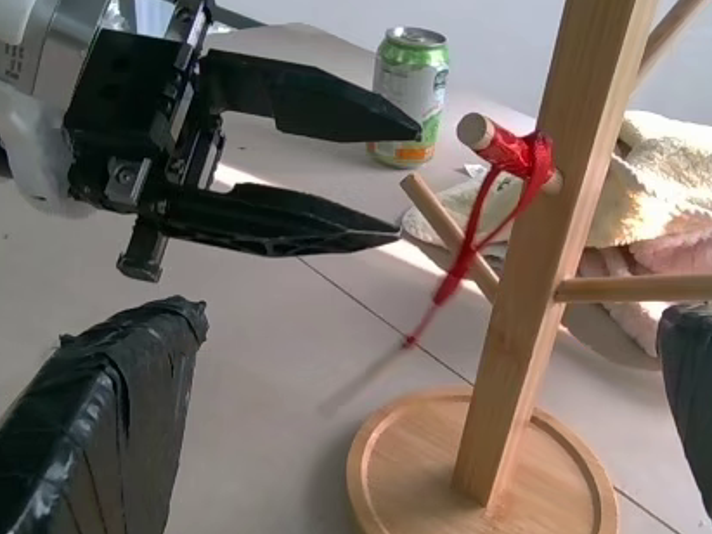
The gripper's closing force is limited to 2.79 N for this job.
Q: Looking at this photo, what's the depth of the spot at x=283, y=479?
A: About 0.335 m.
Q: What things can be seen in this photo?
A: A black robot gripper, a wooden stand with pegs, a red cord, a green and white can, and some fluffy cloths are in view.
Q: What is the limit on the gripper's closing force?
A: 2.79 N
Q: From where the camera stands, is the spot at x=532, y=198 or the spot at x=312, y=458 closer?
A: Pretty sure it's the spot at x=532, y=198.
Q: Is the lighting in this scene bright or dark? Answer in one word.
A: Bright
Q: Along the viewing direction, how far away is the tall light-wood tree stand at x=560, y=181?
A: 0.217 m from the camera.
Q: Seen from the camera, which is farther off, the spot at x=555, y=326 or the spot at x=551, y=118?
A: The spot at x=555, y=326.
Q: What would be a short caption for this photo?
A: Robot gripper beside a wooden peg stand
